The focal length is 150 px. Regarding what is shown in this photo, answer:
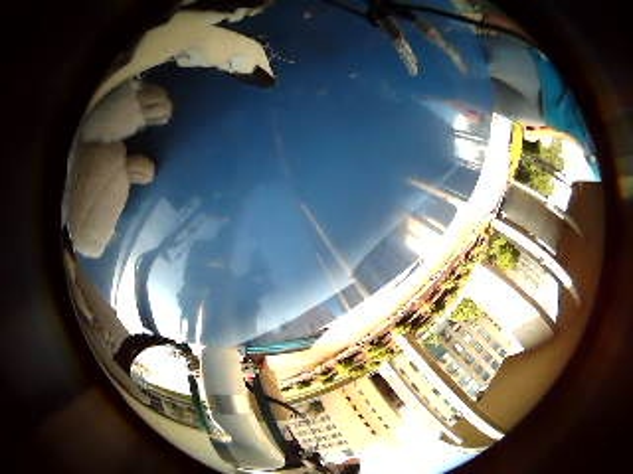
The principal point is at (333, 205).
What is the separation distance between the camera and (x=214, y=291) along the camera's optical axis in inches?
4.53

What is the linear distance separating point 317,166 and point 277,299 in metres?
0.15

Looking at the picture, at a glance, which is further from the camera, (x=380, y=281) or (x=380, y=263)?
(x=380, y=281)

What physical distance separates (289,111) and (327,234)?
10.6 cm

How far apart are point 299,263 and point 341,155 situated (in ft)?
0.35

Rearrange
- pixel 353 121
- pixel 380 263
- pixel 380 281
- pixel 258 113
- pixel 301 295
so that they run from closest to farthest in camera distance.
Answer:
pixel 258 113
pixel 353 121
pixel 301 295
pixel 380 263
pixel 380 281

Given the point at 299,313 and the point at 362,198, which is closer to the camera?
the point at 362,198

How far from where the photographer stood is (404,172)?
0.15 meters

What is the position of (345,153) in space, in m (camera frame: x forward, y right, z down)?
(0.112, 0.013, -0.053)

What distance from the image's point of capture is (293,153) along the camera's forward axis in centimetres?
9.7

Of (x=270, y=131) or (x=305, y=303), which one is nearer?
(x=270, y=131)

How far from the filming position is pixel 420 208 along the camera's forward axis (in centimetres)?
20.2

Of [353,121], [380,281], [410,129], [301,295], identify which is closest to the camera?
[353,121]

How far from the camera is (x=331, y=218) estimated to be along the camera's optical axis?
0.14m

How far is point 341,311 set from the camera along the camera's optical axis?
245 millimetres

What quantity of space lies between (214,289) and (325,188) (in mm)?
143

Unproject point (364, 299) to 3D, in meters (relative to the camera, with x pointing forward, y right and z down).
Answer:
(0.264, 0.070, 0.154)

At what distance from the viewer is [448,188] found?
0.724 feet

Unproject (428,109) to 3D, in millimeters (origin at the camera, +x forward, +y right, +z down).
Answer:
(125, 114, -126)

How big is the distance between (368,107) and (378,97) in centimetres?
1.5

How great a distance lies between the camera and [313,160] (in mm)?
105

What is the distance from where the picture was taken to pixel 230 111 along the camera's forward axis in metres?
0.07

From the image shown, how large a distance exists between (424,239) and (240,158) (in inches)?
12.27
